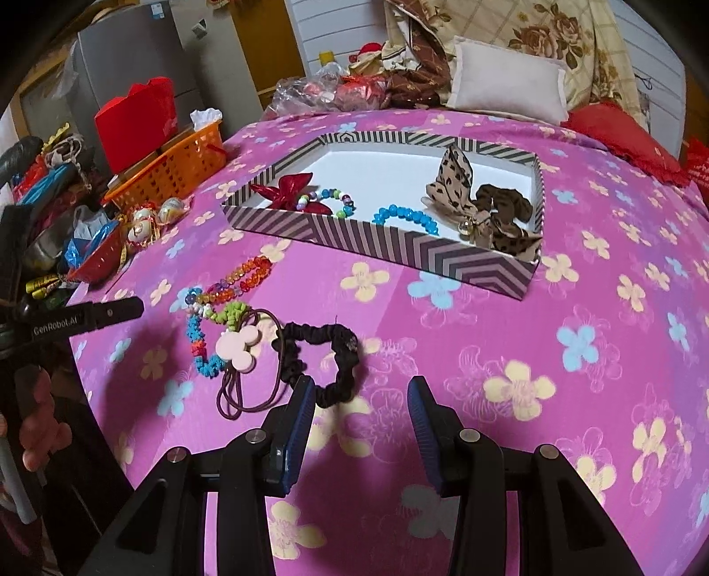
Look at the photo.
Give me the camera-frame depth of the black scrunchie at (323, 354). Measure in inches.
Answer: 7.0
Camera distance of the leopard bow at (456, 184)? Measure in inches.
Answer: 8.4
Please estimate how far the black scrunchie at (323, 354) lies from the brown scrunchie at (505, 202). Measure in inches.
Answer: 7.8
